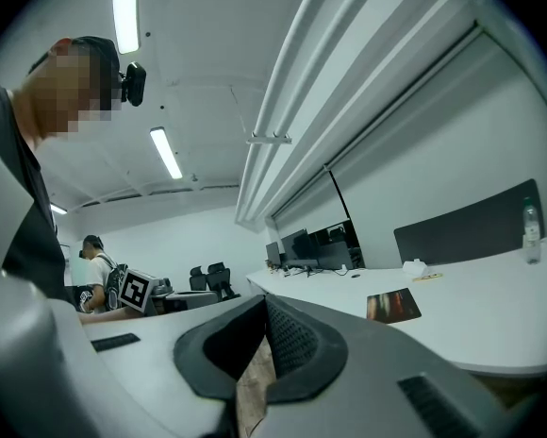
From the camera's point of view, which is nearer: pixel 192,137 or pixel 145,232?
Pixel 192,137 is nearer.
Please determine whether pixel 174,297 is closer to the camera than pixel 323,253. Answer yes or no.
yes
How big is the depth gap between pixel 204,209 and pixel 268,273?
It's 1.19 meters deeper.
Determine the distance from pixel 268,273 to pixel 251,141.
About 1.99 meters.
Work out how far pixel 251,141 is from the camera's viewpoint.
Approximately 1.09 meters.
